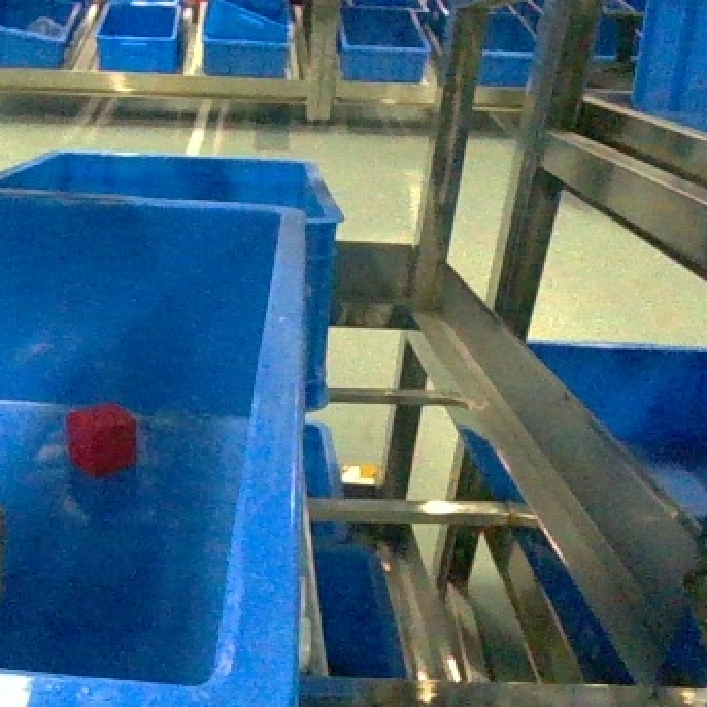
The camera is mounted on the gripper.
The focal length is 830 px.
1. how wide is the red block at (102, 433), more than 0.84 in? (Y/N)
Y.
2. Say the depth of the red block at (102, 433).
Approximately 55.9 cm.
